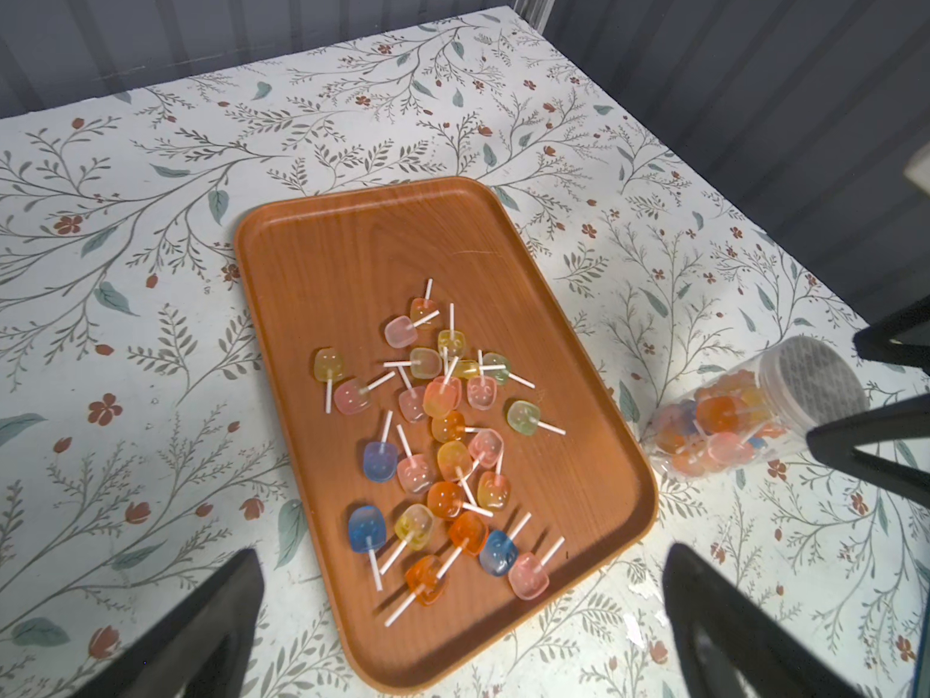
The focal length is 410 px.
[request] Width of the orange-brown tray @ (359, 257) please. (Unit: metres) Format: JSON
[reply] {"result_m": 0.226}
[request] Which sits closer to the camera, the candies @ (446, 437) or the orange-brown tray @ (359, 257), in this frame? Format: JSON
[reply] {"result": "candies"}
